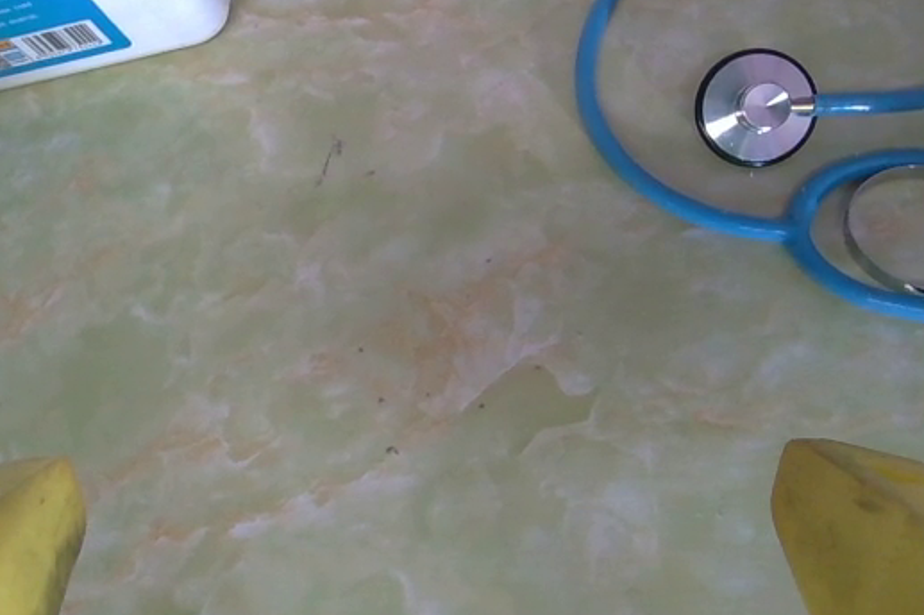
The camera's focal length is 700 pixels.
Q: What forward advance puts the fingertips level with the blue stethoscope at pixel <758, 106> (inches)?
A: 7.4 in
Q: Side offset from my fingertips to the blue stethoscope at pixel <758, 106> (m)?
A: right: 0.130 m
